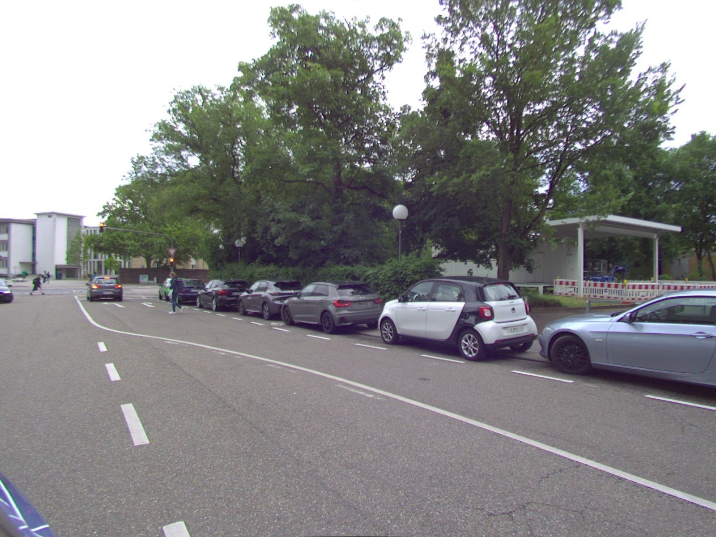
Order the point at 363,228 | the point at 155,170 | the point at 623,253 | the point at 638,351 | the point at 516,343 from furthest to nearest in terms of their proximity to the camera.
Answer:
the point at 623,253, the point at 155,170, the point at 363,228, the point at 516,343, the point at 638,351

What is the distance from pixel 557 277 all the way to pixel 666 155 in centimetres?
2148

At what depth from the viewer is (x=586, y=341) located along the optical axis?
7097mm

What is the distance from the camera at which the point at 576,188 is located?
16.9 meters

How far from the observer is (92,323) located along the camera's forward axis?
577 inches

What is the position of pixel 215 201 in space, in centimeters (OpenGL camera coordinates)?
(-960, 443, -3015)

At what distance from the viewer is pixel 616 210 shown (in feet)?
57.2

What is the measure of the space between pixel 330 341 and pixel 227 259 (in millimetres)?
22499

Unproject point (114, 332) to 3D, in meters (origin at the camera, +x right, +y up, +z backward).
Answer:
(-6.61, -1.69, -12.13)

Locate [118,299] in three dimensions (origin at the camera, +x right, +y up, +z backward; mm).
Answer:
(-14506, -1819, -26997)

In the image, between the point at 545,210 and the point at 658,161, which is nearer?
the point at 658,161

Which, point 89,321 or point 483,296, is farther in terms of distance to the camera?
point 89,321

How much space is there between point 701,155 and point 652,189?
4379mm

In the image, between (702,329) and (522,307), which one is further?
(522,307)

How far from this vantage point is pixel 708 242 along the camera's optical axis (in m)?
39.0

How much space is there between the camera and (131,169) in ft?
95.4

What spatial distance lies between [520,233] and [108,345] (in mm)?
13745

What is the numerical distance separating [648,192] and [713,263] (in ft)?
27.3

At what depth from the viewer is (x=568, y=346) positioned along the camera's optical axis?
7509 millimetres

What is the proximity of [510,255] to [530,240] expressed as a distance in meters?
3.14

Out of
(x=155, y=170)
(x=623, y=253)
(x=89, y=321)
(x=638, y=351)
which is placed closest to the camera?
(x=638, y=351)

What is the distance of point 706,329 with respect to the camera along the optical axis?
19.0 feet

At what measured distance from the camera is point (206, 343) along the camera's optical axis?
10080 millimetres
